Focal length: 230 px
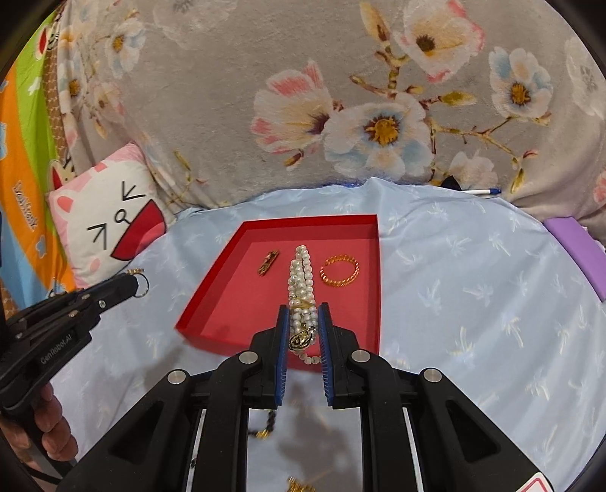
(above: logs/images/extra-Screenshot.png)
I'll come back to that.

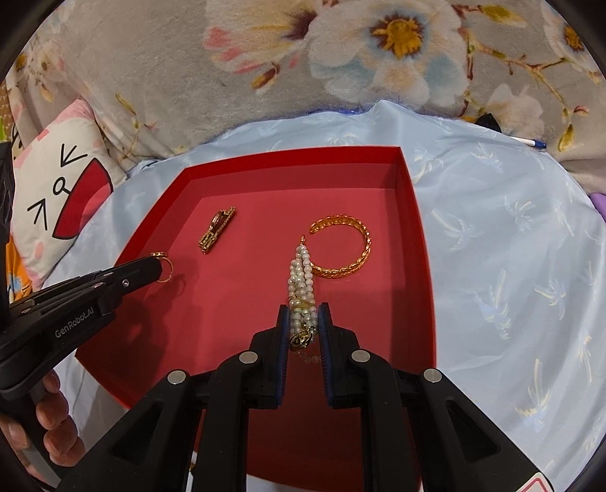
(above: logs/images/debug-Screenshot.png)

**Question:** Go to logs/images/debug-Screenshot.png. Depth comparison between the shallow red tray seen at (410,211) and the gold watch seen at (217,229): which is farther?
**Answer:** gold watch

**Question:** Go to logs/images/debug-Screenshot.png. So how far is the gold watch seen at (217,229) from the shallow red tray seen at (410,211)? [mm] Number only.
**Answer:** 174

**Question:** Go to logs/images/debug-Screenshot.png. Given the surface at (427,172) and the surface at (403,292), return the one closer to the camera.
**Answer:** surface at (403,292)

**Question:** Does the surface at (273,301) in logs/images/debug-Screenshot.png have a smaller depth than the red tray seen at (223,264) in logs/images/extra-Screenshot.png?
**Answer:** Yes.

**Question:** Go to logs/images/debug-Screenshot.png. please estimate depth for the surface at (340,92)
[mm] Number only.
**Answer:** 279

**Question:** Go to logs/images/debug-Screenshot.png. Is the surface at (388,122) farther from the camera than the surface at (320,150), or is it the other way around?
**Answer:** surface at (388,122)

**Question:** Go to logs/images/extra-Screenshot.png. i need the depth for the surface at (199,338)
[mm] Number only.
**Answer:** 246

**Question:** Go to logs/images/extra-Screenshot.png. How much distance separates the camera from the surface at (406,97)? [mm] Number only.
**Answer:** 319

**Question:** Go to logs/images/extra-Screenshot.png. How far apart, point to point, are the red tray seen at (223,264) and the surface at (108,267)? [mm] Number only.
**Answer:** 382

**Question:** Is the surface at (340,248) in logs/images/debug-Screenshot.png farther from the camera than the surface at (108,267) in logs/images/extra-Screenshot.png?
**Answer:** No.

